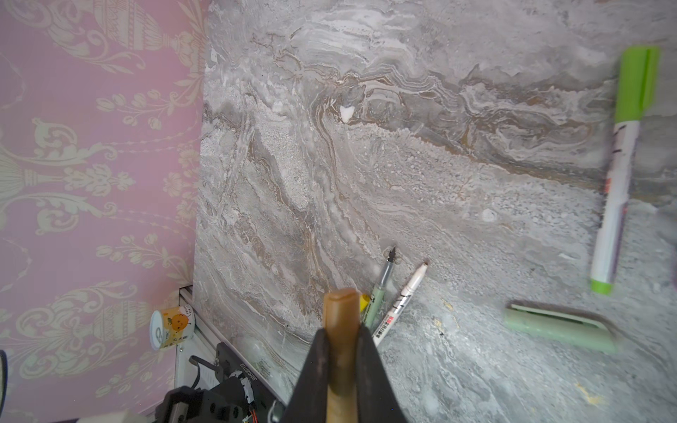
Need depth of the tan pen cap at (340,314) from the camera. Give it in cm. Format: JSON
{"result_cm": 9.0}
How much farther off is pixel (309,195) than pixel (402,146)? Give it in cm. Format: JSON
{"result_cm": 8.0}
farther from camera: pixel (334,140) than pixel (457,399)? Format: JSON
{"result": true}
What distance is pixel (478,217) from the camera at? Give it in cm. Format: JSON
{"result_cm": 19.7}
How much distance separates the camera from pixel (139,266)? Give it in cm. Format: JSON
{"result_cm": 51.9}
